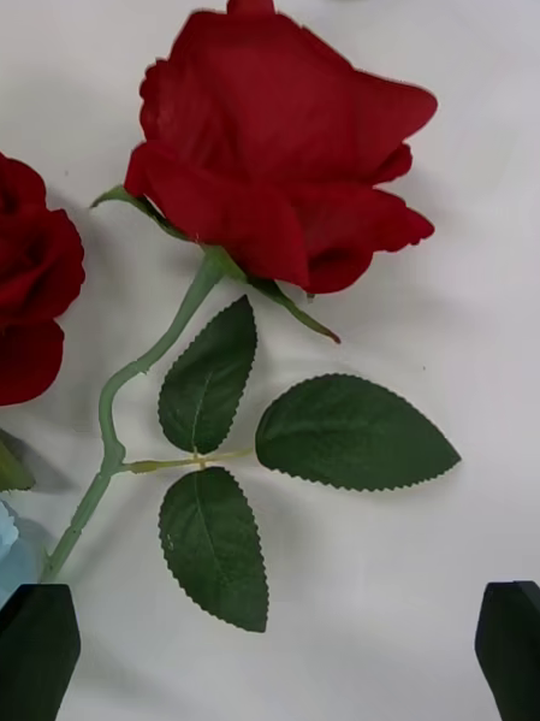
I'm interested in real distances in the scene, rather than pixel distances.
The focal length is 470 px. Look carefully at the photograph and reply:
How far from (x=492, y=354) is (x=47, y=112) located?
184mm

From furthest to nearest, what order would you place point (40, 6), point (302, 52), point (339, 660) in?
point (339, 660) → point (40, 6) → point (302, 52)

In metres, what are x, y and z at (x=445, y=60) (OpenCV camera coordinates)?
(0.056, -0.096, 0.151)

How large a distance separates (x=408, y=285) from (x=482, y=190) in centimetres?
3.8

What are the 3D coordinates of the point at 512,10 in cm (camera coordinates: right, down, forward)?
(7.5, -10.8, 14.6)

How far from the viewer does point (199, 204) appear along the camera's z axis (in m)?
0.116

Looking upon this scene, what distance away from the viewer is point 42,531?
0.204 meters

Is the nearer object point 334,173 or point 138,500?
point 334,173

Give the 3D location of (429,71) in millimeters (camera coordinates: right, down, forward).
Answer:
(52, -94, 152)

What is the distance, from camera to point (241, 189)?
0.348 ft

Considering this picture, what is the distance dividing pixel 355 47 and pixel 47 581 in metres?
0.239

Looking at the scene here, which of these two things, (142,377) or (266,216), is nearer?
(266,216)

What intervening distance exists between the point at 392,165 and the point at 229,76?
4.4 cm

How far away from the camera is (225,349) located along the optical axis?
0.165 meters

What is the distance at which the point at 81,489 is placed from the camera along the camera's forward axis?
0.198 meters

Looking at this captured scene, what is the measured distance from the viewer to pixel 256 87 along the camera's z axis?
10.4 cm

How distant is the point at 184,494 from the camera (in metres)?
0.151

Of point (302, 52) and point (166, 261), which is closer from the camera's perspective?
point (302, 52)

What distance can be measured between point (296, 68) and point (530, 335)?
0.378 ft

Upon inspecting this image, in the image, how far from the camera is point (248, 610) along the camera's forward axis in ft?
0.451

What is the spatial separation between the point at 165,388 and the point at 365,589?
0.363 ft

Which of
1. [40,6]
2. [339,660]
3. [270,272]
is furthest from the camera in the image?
[339,660]

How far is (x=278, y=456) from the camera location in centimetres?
16.0
